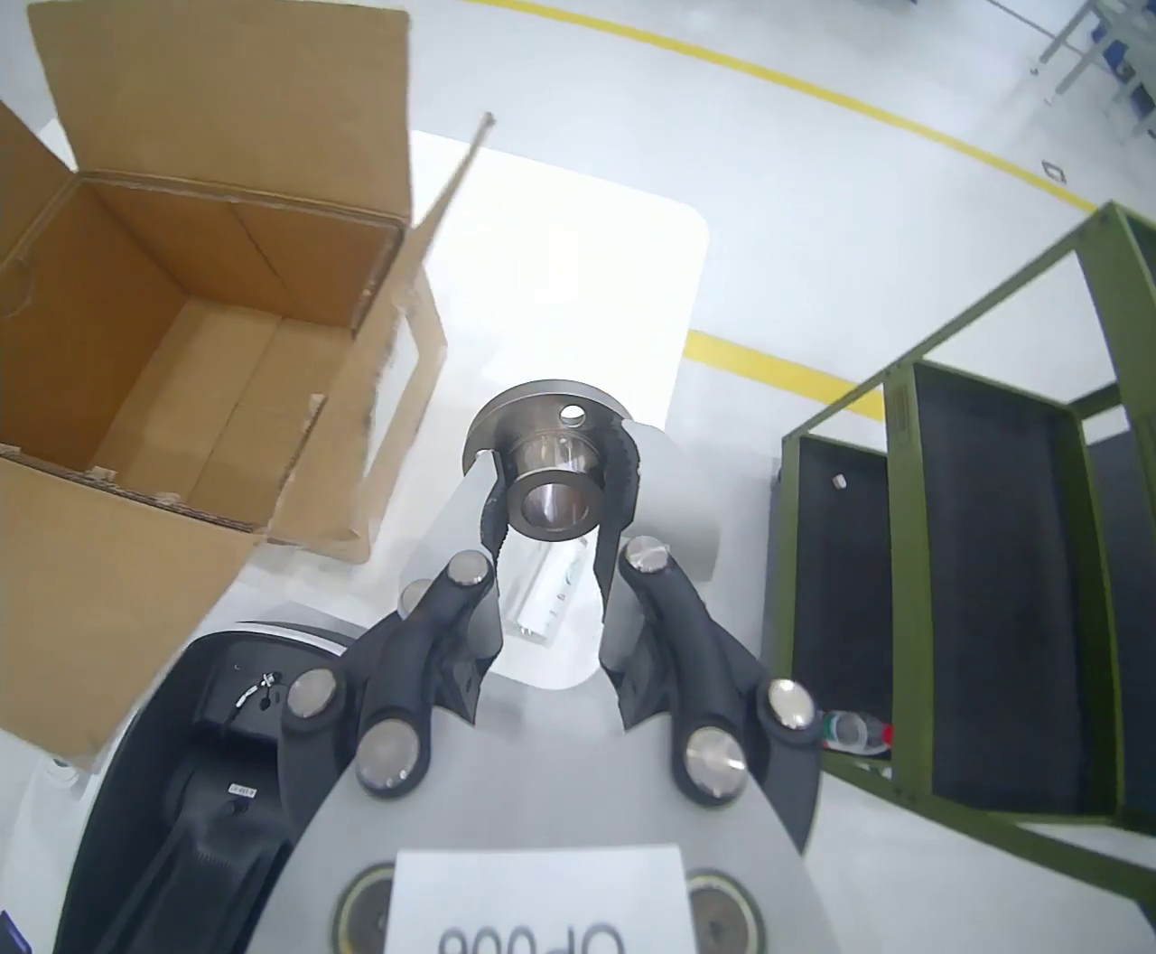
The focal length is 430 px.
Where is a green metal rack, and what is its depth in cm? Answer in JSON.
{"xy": [941, 594], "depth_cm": 58.0}
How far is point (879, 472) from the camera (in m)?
1.018
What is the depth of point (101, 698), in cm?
17.6
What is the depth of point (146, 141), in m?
0.299
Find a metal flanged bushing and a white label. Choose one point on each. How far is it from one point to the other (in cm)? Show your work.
Metal flanged bushing: pixel (547, 432), depth ≈ 12.6 cm
White label: pixel (600, 899), depth ≈ 4.5 cm
Offset in the image plane ≈ 5.8 cm
Depth offset = 12.6 − 4.5 = 8.1 cm
Total distance = √(offset in the image plane² + depth offset²) = √(5.8² + 8.1²) = 10.0 cm
